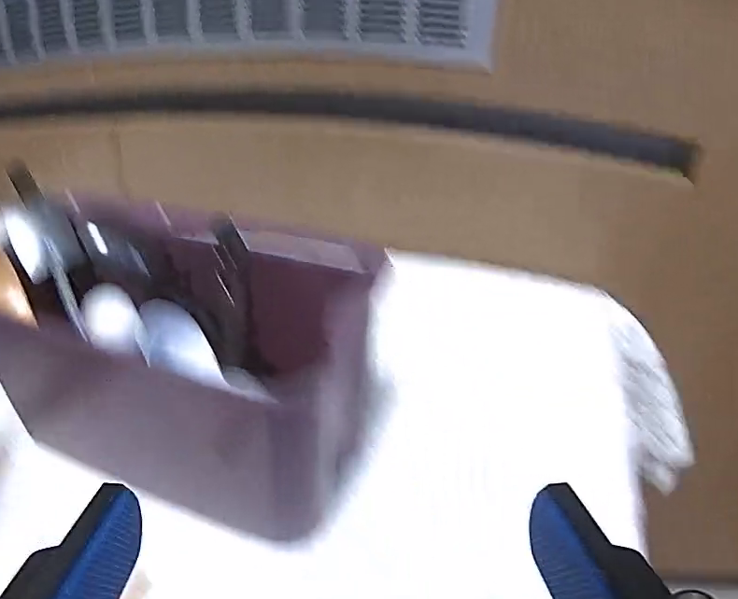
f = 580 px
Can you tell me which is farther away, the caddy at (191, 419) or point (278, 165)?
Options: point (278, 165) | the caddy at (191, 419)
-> point (278, 165)
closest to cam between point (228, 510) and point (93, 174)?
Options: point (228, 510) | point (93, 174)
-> point (228, 510)
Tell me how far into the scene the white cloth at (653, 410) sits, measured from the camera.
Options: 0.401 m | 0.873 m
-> 0.401 m
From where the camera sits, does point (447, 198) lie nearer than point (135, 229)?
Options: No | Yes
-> No
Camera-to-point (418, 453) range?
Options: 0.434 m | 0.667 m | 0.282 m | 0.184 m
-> 0.282 m
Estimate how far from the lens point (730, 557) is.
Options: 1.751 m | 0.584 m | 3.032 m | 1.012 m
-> 0.584 m
